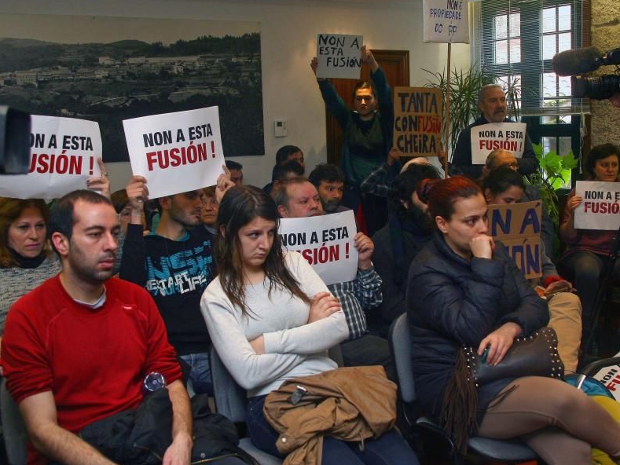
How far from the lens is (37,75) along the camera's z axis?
20.8 feet

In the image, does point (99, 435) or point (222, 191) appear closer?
point (99, 435)

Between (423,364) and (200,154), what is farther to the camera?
(200,154)

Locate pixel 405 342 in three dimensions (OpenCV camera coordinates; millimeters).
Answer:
(356, 410, 2948)

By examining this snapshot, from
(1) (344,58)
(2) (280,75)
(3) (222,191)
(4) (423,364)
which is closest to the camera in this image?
(4) (423,364)

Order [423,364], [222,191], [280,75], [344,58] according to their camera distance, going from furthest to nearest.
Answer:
[280,75]
[344,58]
[222,191]
[423,364]

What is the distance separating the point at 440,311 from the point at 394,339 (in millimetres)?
246

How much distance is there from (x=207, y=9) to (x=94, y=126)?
12.4 ft

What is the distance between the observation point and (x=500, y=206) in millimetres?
3806

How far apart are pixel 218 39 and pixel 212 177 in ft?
12.1

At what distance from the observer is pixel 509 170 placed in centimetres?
436

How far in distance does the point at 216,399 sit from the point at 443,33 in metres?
3.18

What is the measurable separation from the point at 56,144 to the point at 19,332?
1220 mm

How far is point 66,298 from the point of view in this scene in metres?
2.42

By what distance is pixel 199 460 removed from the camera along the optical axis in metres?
2.41

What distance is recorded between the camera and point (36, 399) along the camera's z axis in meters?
2.29

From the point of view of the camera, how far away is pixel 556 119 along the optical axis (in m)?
7.40

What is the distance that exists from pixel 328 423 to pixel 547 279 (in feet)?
6.70

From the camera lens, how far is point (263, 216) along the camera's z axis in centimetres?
281

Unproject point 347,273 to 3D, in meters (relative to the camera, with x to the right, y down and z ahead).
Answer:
(0.17, 0.18, 3.54)

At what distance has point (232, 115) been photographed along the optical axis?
23.3 feet

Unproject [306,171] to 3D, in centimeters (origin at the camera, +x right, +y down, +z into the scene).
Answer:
(-3, -58, 759)

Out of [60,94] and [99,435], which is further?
[60,94]
